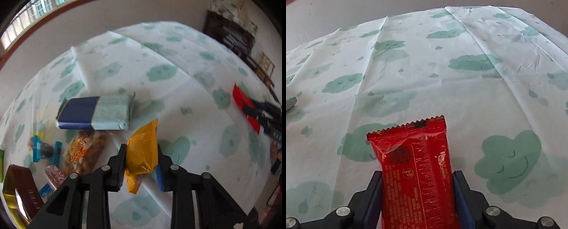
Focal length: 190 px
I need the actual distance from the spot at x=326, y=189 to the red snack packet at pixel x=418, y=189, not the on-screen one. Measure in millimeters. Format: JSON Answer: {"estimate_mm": 85}
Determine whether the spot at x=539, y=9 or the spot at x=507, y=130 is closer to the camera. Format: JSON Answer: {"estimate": "spot at x=507, y=130"}
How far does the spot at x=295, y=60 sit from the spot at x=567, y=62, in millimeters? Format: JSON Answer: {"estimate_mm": 602}
